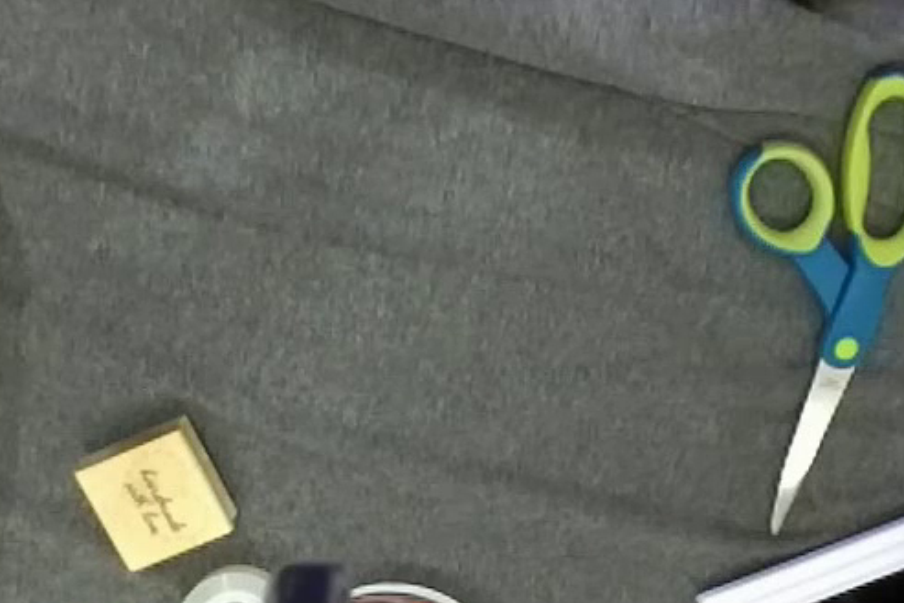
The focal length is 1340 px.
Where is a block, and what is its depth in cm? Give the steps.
Location: (149, 481)
Endpoints: (101, 524), (215, 468)
Size in pixels = √((215 - 101)² + (524 - 468)²) = 127 px
Real size ≈ 5.4 cm
Depth = focal length · real size / size in pixels = 1340 · 5.4 / 127 = 57.0 cm
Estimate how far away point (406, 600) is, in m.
0.608
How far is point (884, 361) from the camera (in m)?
0.589
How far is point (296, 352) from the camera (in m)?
0.571
